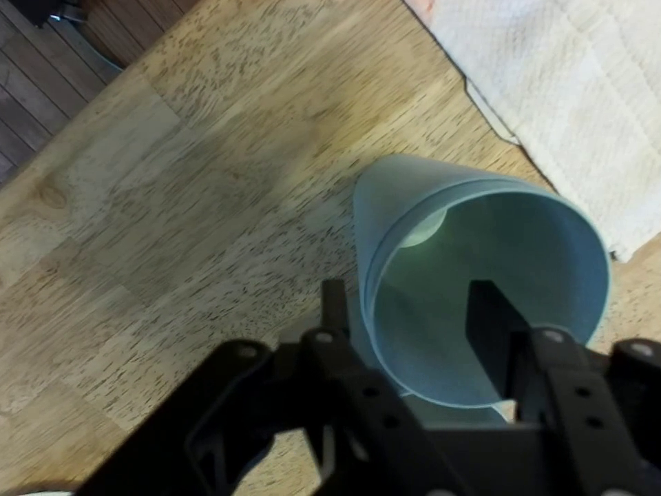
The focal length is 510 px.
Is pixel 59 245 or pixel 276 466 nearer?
pixel 59 245

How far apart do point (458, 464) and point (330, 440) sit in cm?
2.9

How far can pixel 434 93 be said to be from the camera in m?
0.294

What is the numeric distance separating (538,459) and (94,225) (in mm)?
280

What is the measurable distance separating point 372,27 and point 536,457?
0.245m

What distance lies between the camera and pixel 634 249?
344mm

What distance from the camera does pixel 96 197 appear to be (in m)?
0.294

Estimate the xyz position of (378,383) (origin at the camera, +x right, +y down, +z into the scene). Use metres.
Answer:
(0.009, 0.027, 0.100)

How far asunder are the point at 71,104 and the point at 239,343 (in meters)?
1.212

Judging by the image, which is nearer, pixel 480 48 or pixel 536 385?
pixel 536 385

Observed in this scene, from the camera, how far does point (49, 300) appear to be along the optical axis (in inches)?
12.35

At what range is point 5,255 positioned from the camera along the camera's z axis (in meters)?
0.300

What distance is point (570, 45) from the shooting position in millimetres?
290

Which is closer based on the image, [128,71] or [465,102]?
[128,71]

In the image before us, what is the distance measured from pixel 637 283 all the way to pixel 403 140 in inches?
7.93

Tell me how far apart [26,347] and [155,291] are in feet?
0.309

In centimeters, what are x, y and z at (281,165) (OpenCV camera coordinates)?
(-2.9, -4.9, 29.9)

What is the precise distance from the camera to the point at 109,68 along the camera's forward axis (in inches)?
43.91

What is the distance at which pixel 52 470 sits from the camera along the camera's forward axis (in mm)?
362

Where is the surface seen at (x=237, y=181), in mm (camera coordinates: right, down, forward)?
(-55, -40, 300)

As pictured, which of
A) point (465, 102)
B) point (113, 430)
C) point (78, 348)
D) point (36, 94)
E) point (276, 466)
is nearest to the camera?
point (465, 102)

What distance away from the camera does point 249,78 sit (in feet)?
0.917

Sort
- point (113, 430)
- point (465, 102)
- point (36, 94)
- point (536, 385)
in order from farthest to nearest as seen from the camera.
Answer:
1. point (36, 94)
2. point (113, 430)
3. point (465, 102)
4. point (536, 385)
